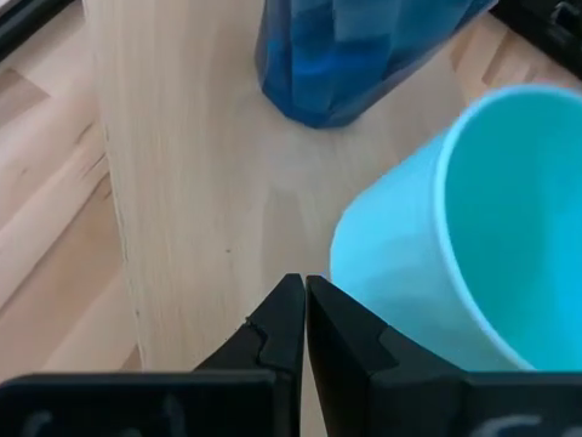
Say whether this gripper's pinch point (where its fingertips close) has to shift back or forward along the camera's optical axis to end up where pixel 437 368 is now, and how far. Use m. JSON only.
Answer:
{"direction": "back", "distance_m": 0.050}

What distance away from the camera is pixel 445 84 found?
0.762 feet

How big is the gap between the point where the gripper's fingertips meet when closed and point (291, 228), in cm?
7.4

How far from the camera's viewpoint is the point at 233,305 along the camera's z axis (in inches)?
6.54

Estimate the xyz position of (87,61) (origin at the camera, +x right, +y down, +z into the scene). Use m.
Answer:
(-0.180, -0.139, 0.337)

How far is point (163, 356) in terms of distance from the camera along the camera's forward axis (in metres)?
0.154

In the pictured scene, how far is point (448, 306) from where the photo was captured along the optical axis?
0.098m

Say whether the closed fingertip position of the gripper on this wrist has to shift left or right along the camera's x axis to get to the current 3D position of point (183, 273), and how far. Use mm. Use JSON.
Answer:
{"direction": "left", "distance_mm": 49}

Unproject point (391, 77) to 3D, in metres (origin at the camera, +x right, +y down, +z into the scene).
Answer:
(0.040, -0.056, 0.159)

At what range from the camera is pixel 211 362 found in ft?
0.199

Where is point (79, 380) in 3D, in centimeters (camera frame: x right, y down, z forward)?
(-1.9, 1.4, 3.3)

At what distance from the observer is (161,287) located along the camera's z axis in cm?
16.1

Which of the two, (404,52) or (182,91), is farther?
(182,91)

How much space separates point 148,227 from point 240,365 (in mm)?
121

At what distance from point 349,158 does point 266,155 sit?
4.3 centimetres

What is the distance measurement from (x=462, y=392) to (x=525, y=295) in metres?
0.144

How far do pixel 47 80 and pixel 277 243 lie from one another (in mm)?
279

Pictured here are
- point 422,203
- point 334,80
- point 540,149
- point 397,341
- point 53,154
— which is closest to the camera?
point 397,341

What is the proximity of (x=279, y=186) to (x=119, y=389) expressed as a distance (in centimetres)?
15.7

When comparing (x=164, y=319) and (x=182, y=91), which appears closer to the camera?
(x=164, y=319)

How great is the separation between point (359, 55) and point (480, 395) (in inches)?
5.30

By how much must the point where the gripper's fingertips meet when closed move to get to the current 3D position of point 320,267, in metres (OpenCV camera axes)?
(0.010, 0.002, 0.071)

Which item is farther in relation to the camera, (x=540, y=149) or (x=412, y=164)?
(x=540, y=149)

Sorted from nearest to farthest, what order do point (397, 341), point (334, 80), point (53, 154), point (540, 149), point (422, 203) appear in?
point (397, 341)
point (422, 203)
point (540, 149)
point (334, 80)
point (53, 154)

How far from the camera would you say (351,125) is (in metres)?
0.207

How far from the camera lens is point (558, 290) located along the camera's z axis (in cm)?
14.7

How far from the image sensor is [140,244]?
0.163 m
